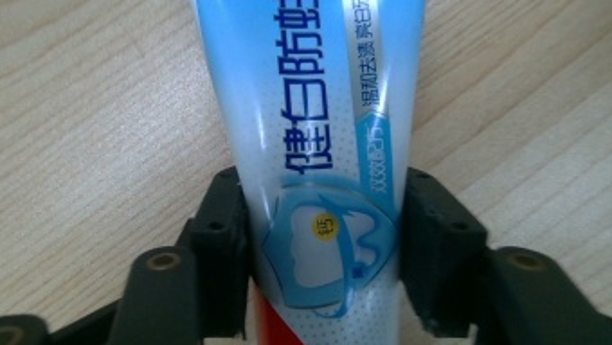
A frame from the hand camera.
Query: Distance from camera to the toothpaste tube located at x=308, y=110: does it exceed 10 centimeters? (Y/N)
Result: N
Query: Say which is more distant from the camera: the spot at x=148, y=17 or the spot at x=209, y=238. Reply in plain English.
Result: Probably the spot at x=148, y=17.
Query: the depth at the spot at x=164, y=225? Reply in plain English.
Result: Somewhere near 11.2 centimeters.
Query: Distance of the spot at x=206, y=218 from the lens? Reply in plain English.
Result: 7.2 centimeters.
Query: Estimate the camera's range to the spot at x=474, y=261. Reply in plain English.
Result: I'd say 7.1 centimeters.
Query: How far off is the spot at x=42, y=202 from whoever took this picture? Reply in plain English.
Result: The camera is 10.9 centimeters from the spot at x=42, y=202.
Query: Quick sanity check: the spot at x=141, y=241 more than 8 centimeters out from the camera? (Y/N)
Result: Y
